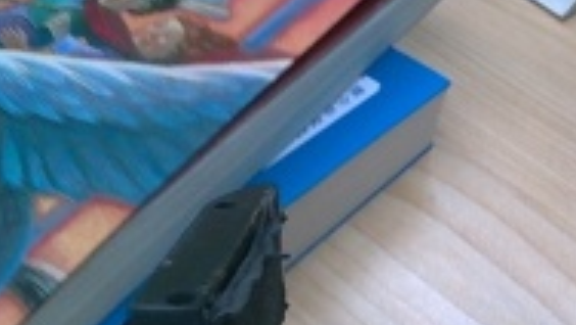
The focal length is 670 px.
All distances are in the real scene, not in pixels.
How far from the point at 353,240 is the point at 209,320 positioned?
0.418 feet

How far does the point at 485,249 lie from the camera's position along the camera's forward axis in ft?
0.618

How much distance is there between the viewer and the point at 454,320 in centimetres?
17.5

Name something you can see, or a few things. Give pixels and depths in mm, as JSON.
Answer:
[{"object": "blue book", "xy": [369, 142], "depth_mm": 173}, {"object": "illustrated book", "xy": [62, 44], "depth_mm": 172}]

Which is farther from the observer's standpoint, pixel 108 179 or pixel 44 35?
pixel 44 35

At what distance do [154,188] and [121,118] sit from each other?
0.022 meters

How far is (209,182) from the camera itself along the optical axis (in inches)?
5.94

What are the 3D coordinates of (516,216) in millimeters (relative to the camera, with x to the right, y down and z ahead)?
(70, 16, 195)

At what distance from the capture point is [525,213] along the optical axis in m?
0.196

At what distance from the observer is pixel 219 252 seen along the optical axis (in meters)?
0.079

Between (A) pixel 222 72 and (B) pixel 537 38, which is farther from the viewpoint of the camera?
(B) pixel 537 38

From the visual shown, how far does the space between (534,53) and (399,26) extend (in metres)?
0.080

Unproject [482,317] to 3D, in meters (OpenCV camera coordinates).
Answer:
(0.053, 0.042, 0.175)

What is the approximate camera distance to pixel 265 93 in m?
0.155

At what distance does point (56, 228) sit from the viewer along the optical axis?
134 millimetres

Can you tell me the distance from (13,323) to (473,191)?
132mm

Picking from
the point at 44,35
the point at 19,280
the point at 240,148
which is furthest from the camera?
the point at 44,35

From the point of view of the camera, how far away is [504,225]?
19.3 cm
